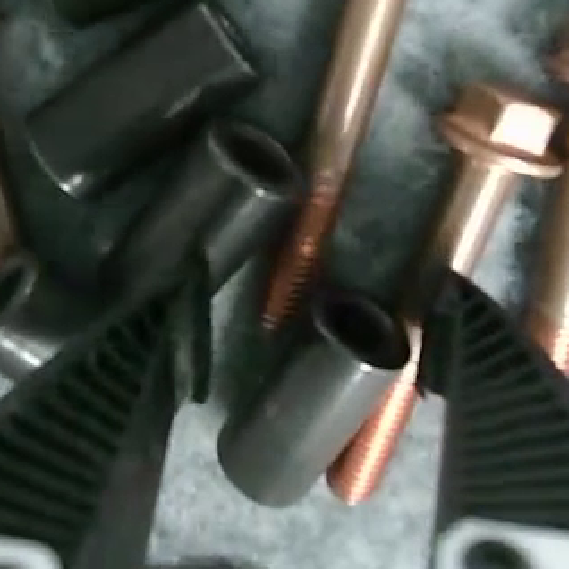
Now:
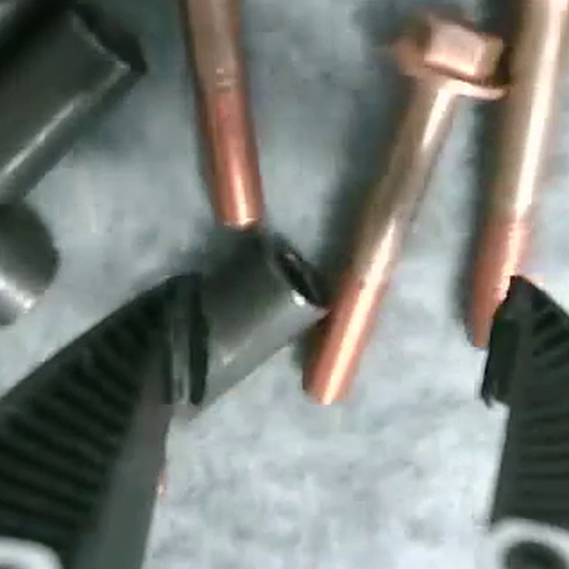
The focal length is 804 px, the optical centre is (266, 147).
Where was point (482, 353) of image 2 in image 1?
out of view
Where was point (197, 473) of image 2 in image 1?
out of view
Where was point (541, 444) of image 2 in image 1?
on the gripper
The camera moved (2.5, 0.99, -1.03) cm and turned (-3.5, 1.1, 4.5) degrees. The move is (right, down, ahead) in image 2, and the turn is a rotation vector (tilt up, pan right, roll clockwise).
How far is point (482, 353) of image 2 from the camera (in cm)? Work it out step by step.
Match in image 1: out of view, so can't triangulate
Estimated depth ~ 15.0 cm
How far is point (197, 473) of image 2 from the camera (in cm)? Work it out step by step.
Match in image 1: out of view, so can't triangulate
Estimated depth ~ 15.9 cm
